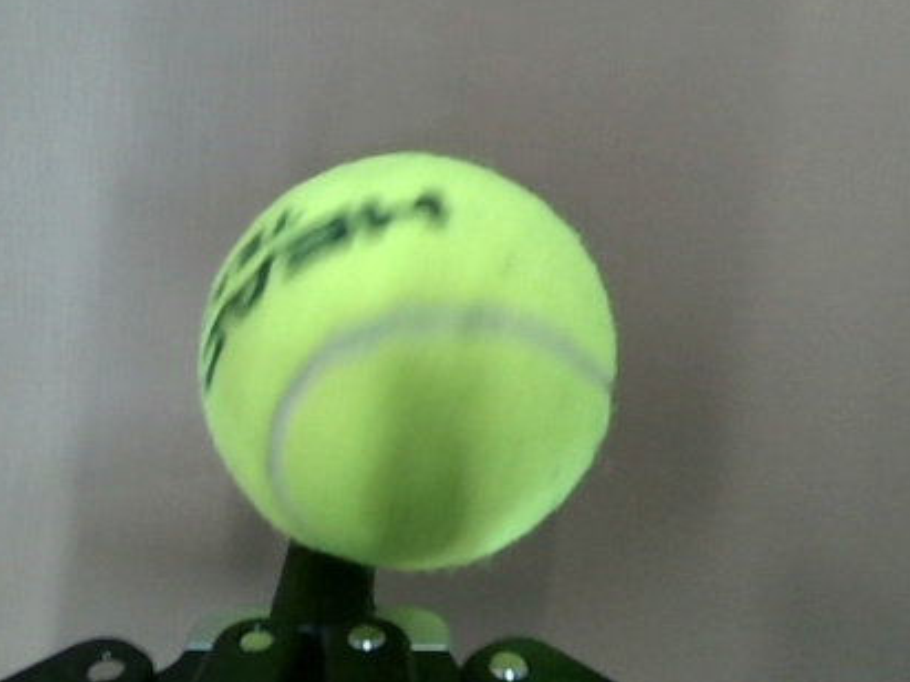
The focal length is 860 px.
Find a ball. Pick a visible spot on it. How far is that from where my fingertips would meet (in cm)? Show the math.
Where the fingertips would meet: at (331, 571), depth ≈ 16.4 cm
Ball: at (406, 368), depth ≈ 11.5 cm
Forward = object depth − fingertip depth = 11.5 − 16.4 = -4.9 cm
Right of the fingertips ≈ 1.3 cm
Down from the fingertips ≈ -4.6 cm
Straight-line distance = √(forward² + right² + down²) = √((-4.9)² + 1.3² + (-4.6)²) = 6.8 cm
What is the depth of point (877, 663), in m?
0.183
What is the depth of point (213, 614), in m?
0.165
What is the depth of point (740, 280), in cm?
17.7
